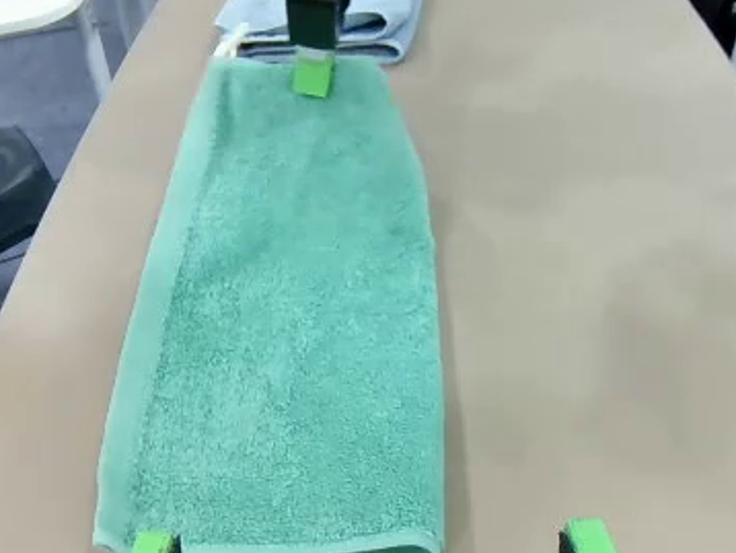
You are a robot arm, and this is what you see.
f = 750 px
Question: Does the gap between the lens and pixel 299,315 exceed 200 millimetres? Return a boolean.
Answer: True

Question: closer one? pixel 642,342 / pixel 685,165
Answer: pixel 642,342

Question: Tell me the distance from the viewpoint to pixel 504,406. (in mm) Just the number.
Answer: 400

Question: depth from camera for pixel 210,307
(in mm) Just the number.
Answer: 450

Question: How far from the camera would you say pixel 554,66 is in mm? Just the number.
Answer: 653

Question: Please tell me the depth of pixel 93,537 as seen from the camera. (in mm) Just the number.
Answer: 350

